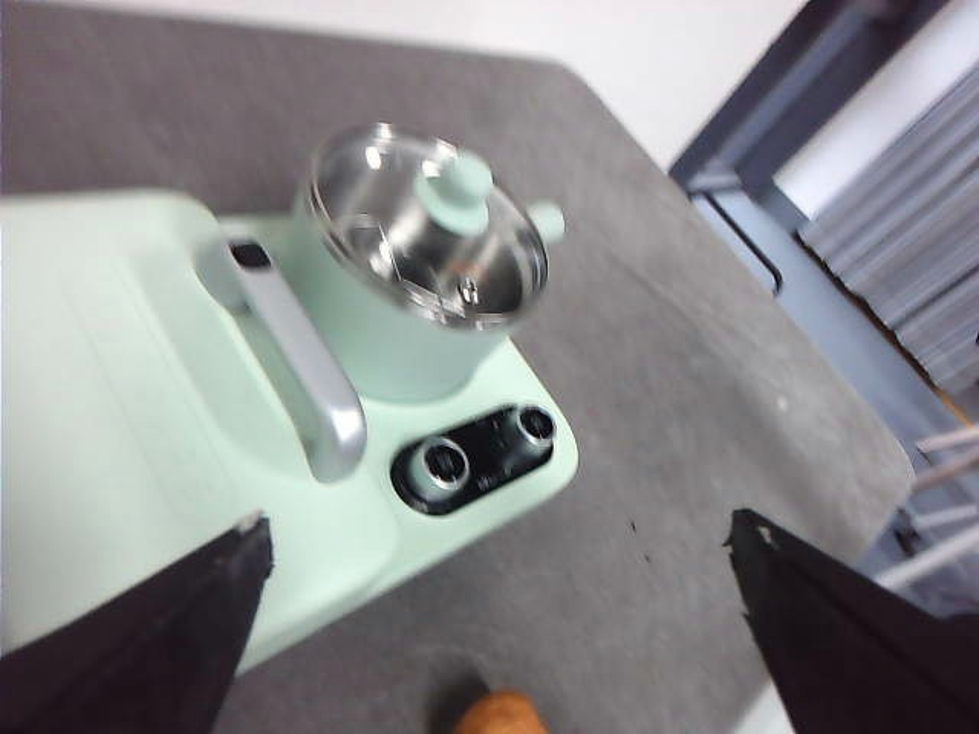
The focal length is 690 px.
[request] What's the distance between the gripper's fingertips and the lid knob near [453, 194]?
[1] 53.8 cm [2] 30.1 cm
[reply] 2
